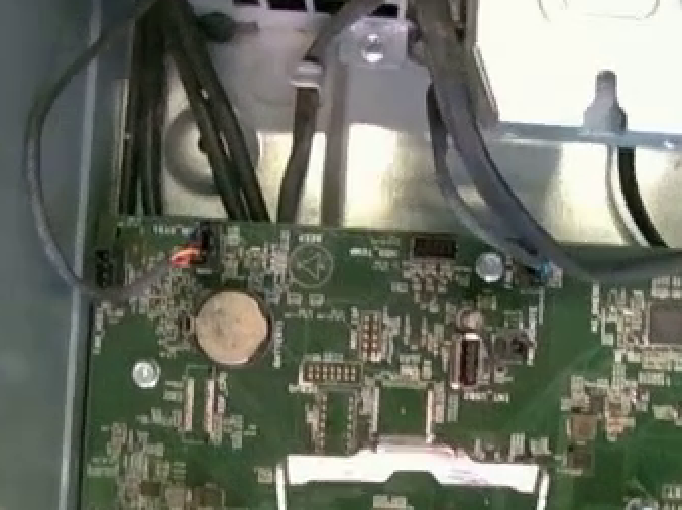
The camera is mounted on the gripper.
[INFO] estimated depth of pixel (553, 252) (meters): 0.193
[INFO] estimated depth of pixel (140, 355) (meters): 0.226
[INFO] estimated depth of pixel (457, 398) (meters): 0.221
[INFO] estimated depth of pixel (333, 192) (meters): 0.244
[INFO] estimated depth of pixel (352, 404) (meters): 0.222
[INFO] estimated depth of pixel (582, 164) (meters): 0.242
